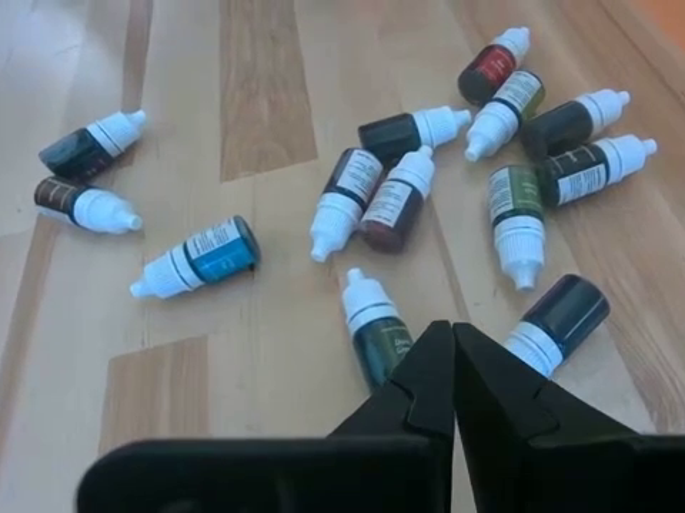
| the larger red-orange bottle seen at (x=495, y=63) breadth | 1.8 cm |
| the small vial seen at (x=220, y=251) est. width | 1.7 cm |
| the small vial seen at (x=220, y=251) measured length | 5.0 cm |
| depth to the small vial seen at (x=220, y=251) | 17.2 cm |
